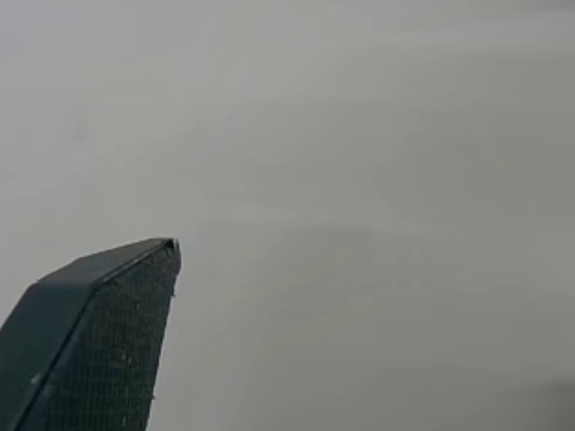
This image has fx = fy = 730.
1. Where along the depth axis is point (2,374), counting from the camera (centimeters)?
6.7
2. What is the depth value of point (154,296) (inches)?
3.7
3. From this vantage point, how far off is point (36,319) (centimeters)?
7.3
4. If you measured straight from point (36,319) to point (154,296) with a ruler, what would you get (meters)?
0.022
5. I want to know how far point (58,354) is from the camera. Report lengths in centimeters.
6.8
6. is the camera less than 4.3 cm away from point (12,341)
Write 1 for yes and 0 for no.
0
